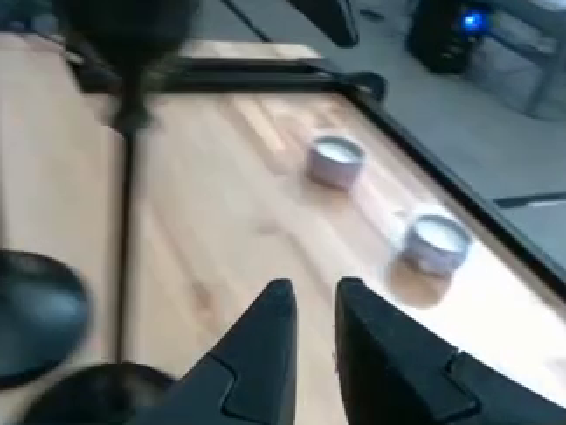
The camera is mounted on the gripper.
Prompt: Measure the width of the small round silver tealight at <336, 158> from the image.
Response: Just about 5.8 centimetres.

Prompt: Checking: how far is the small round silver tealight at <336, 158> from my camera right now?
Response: I'd say 63.0 centimetres.

